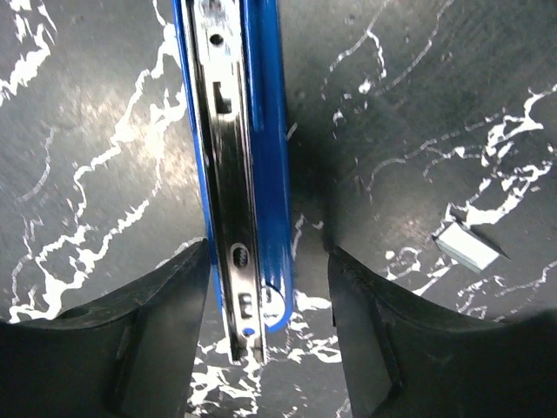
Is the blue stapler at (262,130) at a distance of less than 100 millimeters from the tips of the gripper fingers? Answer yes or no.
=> yes
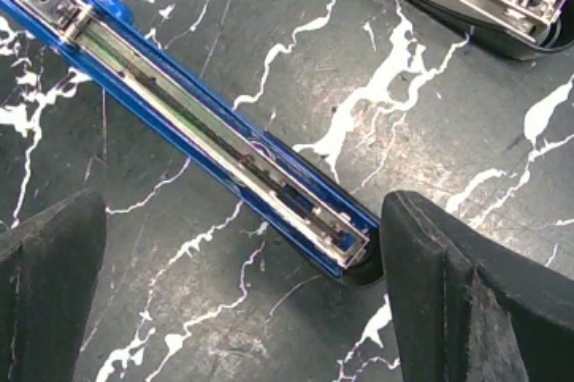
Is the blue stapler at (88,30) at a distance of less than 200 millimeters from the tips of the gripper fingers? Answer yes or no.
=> yes
